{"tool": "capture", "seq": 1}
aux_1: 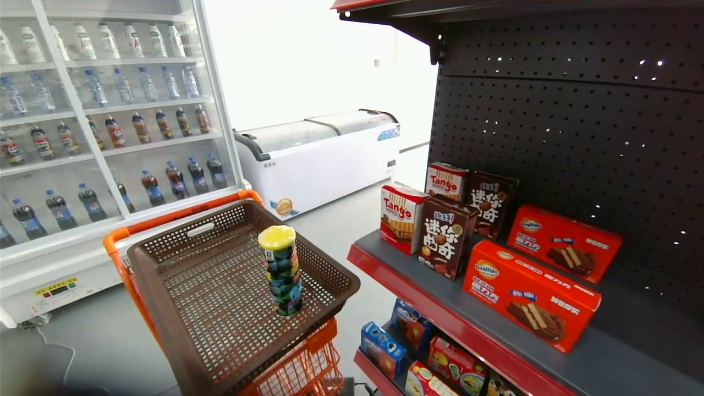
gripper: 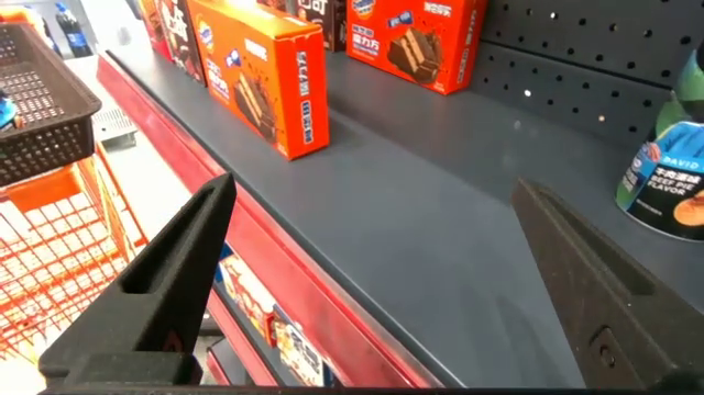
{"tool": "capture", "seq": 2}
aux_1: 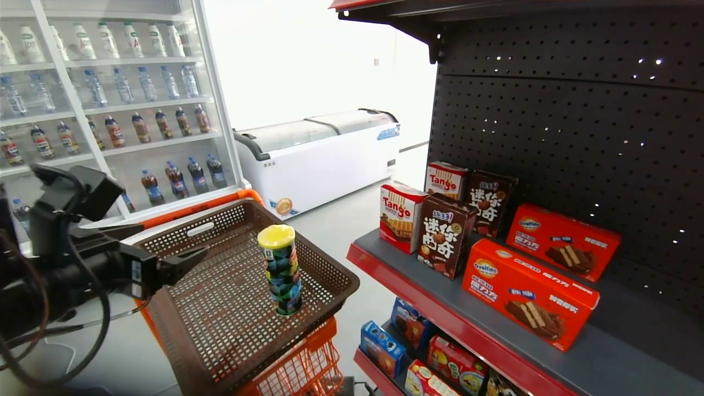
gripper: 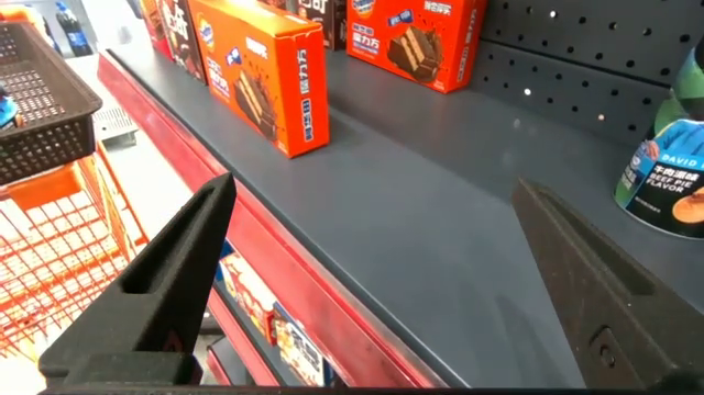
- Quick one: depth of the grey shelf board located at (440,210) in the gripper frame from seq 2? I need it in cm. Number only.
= 26.9
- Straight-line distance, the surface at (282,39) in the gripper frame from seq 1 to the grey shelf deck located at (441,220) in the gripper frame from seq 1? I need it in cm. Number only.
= 17.0
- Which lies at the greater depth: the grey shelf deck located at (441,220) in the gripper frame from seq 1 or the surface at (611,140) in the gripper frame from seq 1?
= surface at (611,140) in the gripper frame from seq 1
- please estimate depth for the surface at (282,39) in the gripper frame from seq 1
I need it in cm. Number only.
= 25.0
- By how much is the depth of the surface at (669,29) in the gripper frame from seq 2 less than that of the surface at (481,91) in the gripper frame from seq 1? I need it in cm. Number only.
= 12.7
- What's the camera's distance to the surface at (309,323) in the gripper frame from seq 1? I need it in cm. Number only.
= 24.9
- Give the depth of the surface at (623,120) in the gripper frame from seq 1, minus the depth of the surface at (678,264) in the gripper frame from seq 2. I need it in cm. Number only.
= 9.5
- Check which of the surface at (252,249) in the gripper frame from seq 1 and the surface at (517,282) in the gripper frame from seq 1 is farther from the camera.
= surface at (252,249) in the gripper frame from seq 1
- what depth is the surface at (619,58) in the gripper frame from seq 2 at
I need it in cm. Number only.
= 31.7
